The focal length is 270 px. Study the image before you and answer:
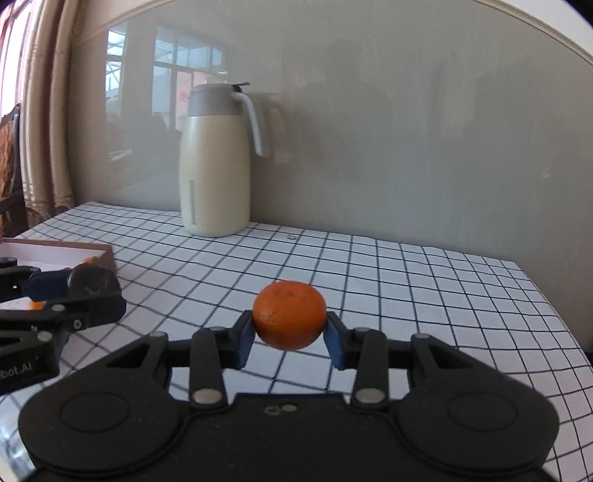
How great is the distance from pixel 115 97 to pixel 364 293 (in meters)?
0.748

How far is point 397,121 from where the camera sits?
431mm

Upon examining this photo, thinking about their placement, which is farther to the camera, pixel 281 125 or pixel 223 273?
pixel 281 125

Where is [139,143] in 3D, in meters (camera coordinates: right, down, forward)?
(-0.376, -0.269, 0.570)

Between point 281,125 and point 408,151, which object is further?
point 281,125

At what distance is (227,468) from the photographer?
36 millimetres

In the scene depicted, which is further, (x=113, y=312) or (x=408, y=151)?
(x=408, y=151)

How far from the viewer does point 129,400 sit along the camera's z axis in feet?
0.158

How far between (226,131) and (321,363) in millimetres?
373

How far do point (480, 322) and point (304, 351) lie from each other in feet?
0.779

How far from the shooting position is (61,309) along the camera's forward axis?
9.6cm

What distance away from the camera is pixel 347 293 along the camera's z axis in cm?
35.0

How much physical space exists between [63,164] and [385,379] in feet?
3.110

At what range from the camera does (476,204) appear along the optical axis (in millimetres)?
446

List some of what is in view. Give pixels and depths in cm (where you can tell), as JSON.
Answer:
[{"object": "dark fruit", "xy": [91, 282], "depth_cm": 13.3}, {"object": "orange mandarin", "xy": [290, 320], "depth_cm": 12.5}, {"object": "small ring", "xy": [292, 236]}]

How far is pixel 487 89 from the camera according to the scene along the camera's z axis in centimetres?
35.1

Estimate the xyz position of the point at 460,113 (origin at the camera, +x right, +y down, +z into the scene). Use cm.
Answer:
(31.2, -25.5, 38.9)

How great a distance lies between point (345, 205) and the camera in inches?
20.44
